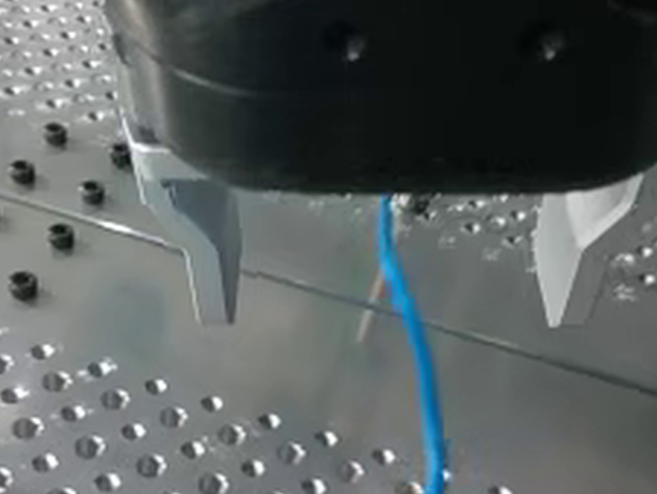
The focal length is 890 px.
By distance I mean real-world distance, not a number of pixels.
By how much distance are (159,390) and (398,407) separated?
8.4 cm

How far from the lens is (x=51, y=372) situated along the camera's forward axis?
0.296 metres

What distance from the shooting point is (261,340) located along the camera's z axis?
0.326 m

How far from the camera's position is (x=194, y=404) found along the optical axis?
11.73 inches

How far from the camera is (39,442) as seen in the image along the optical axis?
10.78 inches

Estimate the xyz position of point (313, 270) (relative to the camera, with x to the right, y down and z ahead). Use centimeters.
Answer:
(-0.6, 1.0, 36.2)

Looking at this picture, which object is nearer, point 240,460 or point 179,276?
point 240,460

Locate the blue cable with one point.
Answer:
(427, 372)

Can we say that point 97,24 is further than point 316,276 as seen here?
Yes

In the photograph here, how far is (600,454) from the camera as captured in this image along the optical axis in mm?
319

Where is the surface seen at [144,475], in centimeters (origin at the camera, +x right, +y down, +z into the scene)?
(-5.7, 7.1, 27.5)

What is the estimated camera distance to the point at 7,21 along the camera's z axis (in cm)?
45.6

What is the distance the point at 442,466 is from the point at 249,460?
6.5 cm

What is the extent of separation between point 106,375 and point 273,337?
0.205 feet

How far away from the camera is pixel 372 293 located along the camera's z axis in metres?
0.358

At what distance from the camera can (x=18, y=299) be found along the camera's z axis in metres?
0.317

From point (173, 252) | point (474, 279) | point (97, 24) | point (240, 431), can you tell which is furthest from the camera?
point (97, 24)

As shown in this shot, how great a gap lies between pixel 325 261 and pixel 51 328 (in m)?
0.114
